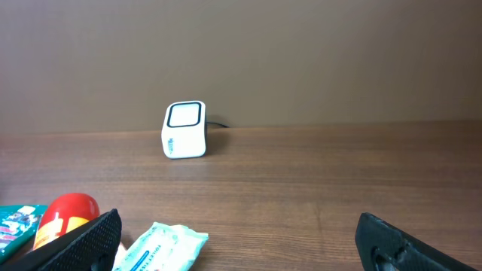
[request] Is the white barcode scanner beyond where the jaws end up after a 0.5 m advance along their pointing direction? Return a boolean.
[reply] False
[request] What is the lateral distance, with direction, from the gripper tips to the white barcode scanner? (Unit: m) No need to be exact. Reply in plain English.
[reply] 0.11 m left, approximately.
